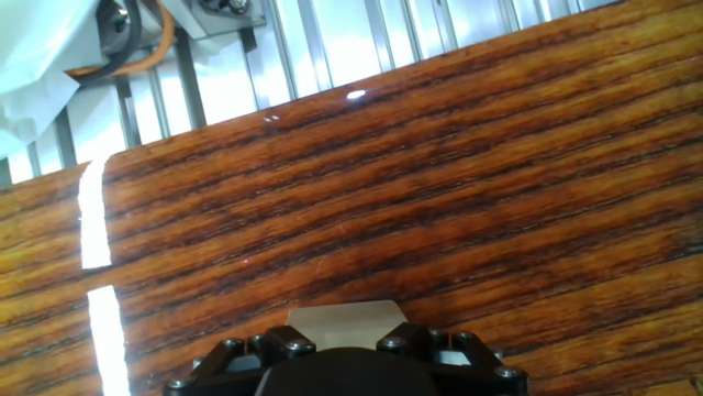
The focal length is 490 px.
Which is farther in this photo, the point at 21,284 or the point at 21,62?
the point at 21,284

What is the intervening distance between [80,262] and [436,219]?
0.213m

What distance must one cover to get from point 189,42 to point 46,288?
0.170m

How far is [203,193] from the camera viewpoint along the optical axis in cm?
29.9

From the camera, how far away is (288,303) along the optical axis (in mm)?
295

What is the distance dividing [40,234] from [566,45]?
0.337 m

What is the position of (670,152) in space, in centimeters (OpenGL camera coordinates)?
(19.1, 2.5, -30.2)

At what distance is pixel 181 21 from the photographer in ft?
0.907

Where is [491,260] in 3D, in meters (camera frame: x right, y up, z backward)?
(0.082, -0.040, -0.297)

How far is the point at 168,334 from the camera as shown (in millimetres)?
293

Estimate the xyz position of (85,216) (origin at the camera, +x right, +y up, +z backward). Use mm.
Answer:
(-161, -14, -297)

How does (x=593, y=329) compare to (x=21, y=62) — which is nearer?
(x=21, y=62)

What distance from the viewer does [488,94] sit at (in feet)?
0.996

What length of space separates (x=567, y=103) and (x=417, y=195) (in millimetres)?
107

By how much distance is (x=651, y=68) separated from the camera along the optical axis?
0.306 meters

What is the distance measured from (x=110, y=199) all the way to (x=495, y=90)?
242 millimetres

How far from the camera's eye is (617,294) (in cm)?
29.6

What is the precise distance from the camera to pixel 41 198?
298 millimetres

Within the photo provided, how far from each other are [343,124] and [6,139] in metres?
0.199

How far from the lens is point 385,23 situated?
30.8cm
